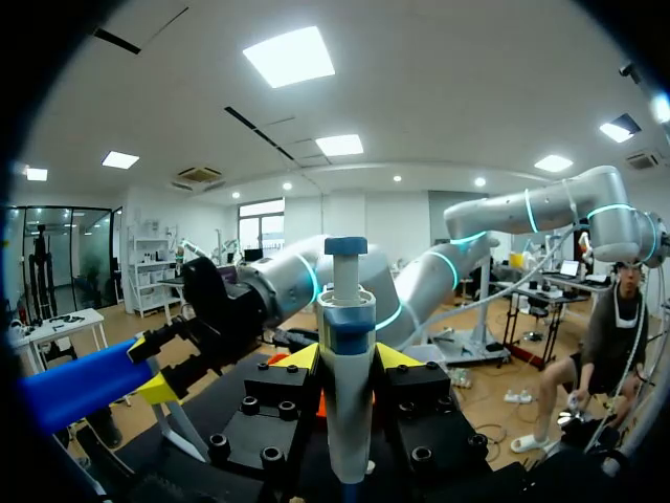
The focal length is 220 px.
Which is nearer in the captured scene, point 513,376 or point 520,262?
point 513,376

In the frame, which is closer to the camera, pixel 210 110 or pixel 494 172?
pixel 210 110

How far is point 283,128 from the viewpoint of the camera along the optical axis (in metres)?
2.298

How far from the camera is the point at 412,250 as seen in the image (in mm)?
5160

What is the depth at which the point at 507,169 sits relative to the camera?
3.142 meters

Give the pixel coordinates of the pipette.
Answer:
[345,315]

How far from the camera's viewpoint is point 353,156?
3.407 metres

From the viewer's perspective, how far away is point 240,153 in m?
2.806

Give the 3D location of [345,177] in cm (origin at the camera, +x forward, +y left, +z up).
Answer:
(425.6, 0.6, 170.1)

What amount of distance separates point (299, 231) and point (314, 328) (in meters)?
3.164

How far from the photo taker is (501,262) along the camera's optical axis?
442.7 centimetres

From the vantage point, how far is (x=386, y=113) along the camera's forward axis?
208.2 centimetres

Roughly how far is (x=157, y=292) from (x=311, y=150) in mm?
3956

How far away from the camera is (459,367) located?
70.07 inches

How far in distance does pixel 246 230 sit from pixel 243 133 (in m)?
3.977

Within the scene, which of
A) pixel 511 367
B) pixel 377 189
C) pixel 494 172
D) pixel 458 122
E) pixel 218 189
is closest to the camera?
pixel 511 367

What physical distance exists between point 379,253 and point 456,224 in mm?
333

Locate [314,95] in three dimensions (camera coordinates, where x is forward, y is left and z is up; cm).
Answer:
(172.4, 31.2, 163.6)
